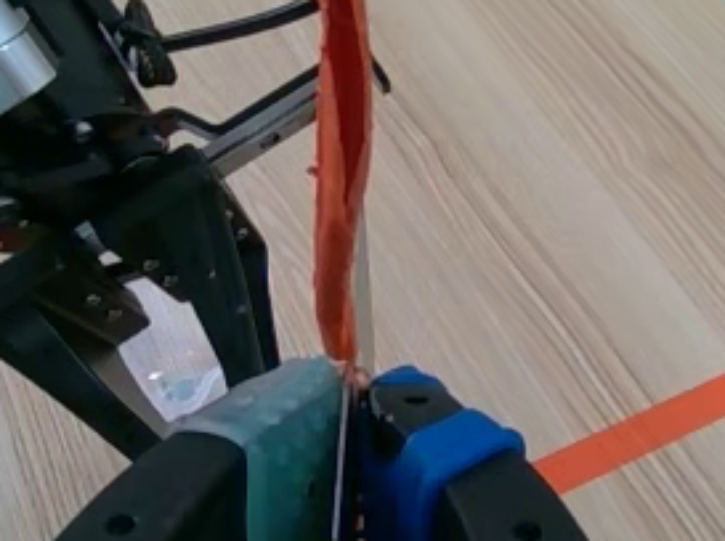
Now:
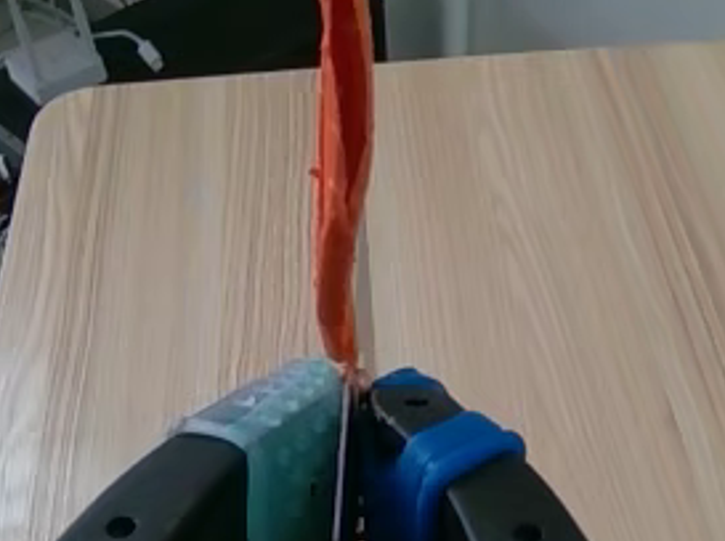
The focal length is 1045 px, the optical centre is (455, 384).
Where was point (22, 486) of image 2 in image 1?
out of view
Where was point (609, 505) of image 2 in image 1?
[237, 93]
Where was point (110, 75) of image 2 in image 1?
out of view
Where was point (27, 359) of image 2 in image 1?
out of view
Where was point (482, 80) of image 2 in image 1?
out of view
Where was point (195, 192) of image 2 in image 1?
out of view
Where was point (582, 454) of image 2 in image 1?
[209, 66]
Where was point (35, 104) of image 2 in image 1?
out of view
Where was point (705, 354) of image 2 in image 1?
out of view
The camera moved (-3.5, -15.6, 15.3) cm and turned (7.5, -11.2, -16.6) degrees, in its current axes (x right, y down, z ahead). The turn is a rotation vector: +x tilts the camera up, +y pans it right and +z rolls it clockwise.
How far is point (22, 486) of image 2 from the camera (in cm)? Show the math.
Match in image 1: out of view, so can't triangulate
Estimated depth ≈ 48.8 cm
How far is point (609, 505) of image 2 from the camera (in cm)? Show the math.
Match in image 1: (237, 93)
Lens distortion: small
With the camera's turn undone = (237, 93) rotated by (-7.5, 11.2, 16.6) degrees = (514, 219)
Disparity in y = 219 − 505 = -286 px
Pixels from centre = 219 − 384 = -165 px
Depth = (focal length × move down − pixels from centre × move ahead) / disparity = (1045 × (-15.6) − (-165) × 15.3) / (-286) = (-16302 − (-2524.5)) / (-286) = -13777.5 / (-286) = 48.2 cm
